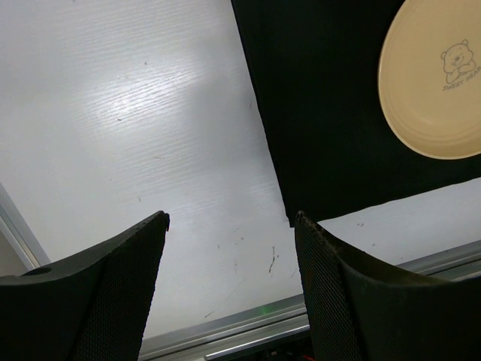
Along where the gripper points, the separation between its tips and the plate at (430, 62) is 21.6 cm.
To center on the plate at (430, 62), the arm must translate right.
